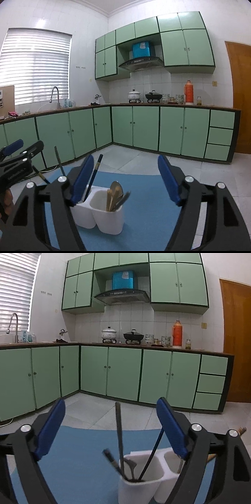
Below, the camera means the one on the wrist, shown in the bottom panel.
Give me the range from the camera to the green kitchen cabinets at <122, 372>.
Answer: 184.8 cm
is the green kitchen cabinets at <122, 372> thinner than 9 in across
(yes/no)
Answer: No
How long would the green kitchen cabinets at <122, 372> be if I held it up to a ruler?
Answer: 68.2 cm
